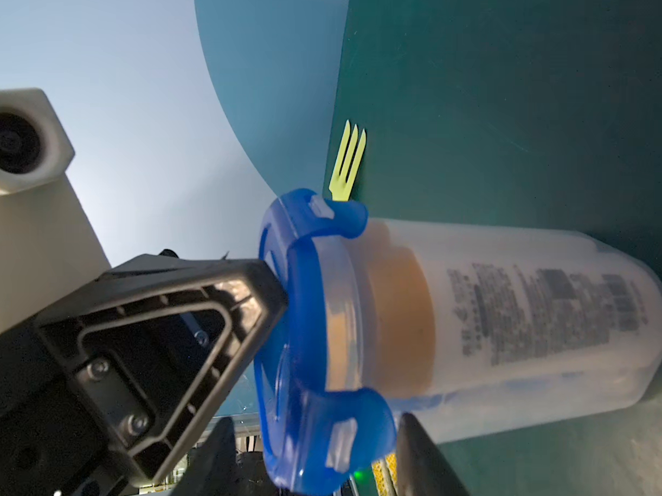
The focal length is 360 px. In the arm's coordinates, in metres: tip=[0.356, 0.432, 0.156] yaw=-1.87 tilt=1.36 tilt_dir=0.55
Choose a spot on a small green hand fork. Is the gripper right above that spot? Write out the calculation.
Small green hand fork: at (352, 149)
Where the gripper would land: (317, 440)
Gap right in the image ≈ -0.282 m (as if seen from straight overhead; perspective puts the point's pixel right of the landing spot)
Gap up in the image ≈ 0.224 m
Image right, in the arm's axes = (cos(yaw), sin(yaw)) = (cos(-1.87), sin(-1.87)) = (-0.295, -0.956)
Image up, in the arm's axes = (-sin(yaw), cos(yaw)) = (0.956, -0.295)
Move = gap right · image right + gap up · image up = -0.282 · (-0.295, -0.956) + 0.224 · (0.956, -0.295) = (0.297, 0.204) m
Goal = tip + move = (0.356, 0.432) + (0.297, 0.204) = (0.653, 0.636) m
Distance to move = √(0.297² + 0.204²) = 0.360 m
Lined up (within 0.02 m)? 0.360 ≥ 0.02, so no
